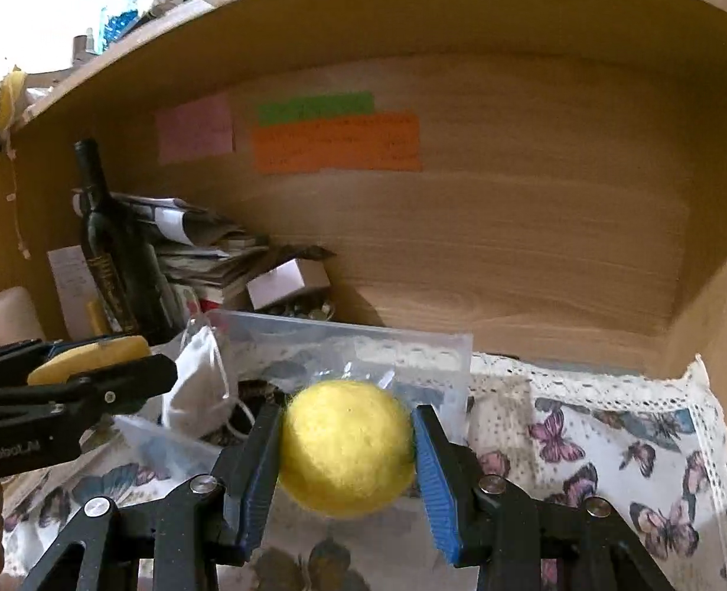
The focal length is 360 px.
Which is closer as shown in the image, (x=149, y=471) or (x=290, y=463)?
(x=290, y=463)

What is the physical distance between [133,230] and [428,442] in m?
0.375

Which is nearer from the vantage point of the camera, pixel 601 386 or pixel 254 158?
pixel 601 386

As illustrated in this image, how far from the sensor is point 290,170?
1.351 feet

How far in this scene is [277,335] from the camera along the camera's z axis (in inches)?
13.52

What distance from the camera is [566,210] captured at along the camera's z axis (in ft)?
1.082

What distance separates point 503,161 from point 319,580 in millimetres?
387

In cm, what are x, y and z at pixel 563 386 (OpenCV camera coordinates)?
(19.3, 8.2, 30.4)

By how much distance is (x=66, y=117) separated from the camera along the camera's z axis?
0.292m

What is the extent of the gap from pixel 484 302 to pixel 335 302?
0.184 metres

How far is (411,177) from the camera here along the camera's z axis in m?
0.373

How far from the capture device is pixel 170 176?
1.526 feet

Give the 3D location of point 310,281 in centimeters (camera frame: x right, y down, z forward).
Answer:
(-5.8, -1.5, 39.4)

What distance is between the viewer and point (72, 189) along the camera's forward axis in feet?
1.226

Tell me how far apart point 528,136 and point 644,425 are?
296 millimetres

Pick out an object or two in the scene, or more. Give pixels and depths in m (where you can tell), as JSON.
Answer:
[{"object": "box", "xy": [343, 343], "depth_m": 0.318}, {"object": "yellow felt ball", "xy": [345, 450], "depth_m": 0.097}, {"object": "cream cylinder", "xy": [9, 307]}]

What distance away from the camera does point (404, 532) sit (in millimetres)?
198

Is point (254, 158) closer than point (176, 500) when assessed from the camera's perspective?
No
